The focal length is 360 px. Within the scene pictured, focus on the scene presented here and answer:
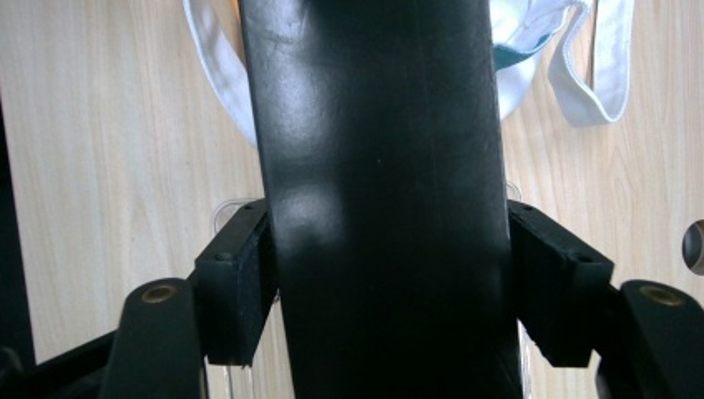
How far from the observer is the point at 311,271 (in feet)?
0.24

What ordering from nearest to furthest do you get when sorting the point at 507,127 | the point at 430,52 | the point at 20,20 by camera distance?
the point at 430,52
the point at 20,20
the point at 507,127

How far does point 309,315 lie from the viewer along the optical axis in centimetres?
7.5

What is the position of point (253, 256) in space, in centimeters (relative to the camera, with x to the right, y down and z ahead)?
(-2.1, 1.2, 7.7)

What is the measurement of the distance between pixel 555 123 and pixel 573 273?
0.26 m

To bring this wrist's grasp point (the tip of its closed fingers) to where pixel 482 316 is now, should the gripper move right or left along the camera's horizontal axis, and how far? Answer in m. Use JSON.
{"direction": "right", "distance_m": 0.019}

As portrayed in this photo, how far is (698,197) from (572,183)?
133 mm

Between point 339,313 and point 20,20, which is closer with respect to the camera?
point 339,313

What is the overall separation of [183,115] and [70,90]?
0.07 metres

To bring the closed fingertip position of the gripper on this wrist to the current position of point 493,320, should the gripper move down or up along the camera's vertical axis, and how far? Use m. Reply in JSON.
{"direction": "down", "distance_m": 0.019}

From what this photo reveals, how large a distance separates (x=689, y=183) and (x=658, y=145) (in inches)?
1.86

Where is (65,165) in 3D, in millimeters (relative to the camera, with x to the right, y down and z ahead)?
(-171, -20, 214)

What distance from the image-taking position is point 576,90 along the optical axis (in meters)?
0.21

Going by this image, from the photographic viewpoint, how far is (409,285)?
0.245 feet

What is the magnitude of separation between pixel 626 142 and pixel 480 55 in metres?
0.31

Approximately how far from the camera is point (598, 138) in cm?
29.7

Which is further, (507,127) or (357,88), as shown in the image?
(507,127)

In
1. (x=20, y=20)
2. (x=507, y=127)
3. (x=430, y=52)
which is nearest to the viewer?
(x=430, y=52)

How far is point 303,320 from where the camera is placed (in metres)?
0.08

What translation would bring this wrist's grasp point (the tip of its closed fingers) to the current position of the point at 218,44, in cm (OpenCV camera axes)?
(-8.1, -9.1, 8.3)

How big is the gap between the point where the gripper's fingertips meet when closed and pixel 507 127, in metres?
0.21

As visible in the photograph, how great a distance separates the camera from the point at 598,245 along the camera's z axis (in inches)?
11.66

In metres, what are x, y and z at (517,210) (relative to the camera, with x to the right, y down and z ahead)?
(0.043, 0.003, 0.093)

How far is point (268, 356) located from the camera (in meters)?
0.24

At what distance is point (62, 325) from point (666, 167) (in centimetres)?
46.9

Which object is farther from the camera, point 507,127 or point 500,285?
point 507,127

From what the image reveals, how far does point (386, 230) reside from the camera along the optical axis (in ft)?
0.24
